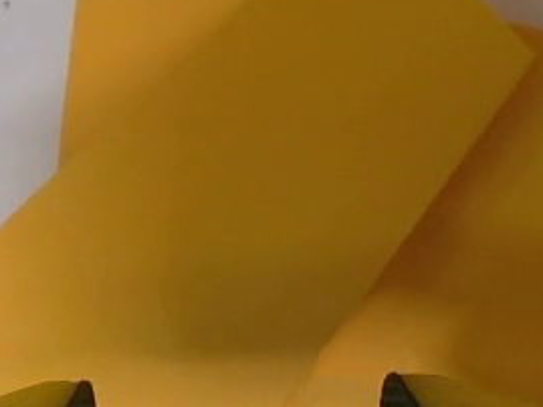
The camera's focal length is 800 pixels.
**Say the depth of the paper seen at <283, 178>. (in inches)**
4.0

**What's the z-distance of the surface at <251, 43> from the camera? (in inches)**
3.9

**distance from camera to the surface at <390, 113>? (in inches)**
3.7

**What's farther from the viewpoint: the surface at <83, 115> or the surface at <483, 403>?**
surface at <83, 115>

